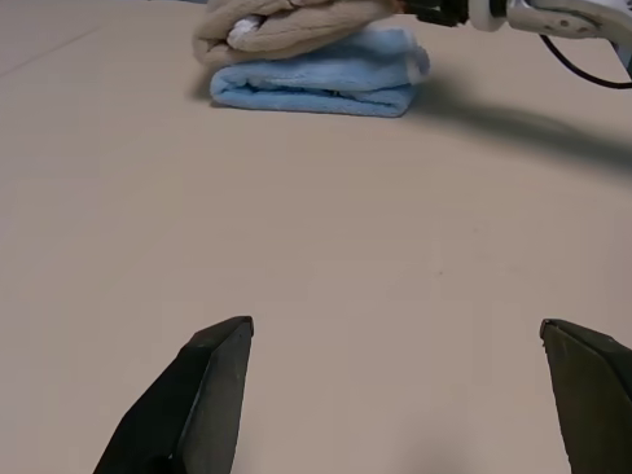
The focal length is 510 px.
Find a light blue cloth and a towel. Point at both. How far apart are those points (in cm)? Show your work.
Light blue cloth: pixel (364, 74), depth ~ 39.5 cm
Towel: pixel (306, 9), depth ~ 36.6 cm
Offset across the image ~ 5.6 cm
Depth offset = 39.5 - 36.6 = 2.9 cm
Total distance = sqrt(offset across the image**2 + depth offset**2) = sqrt(5.6**2 + 2.9**2) = 6.3 cm
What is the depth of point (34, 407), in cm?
18.8
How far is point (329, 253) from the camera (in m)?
0.256
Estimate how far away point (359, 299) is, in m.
0.231
